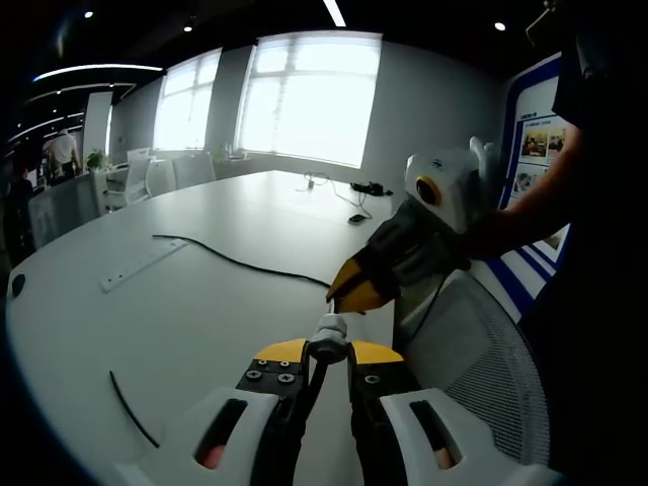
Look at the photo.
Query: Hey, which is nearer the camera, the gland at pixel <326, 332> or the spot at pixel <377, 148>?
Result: The gland at pixel <326, 332>.
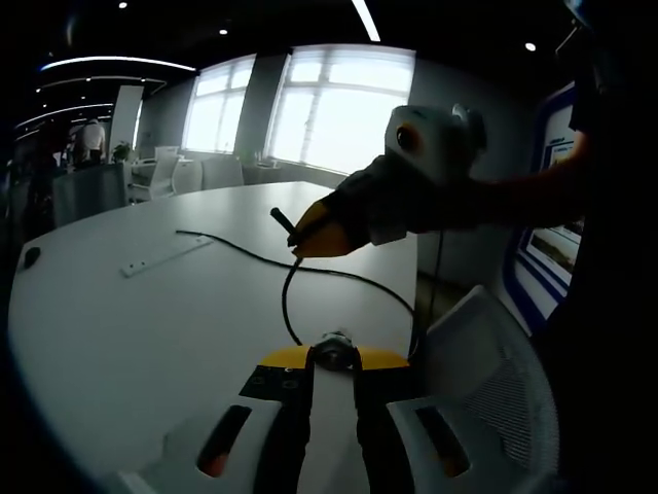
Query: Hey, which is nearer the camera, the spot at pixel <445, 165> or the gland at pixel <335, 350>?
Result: The gland at pixel <335, 350>.
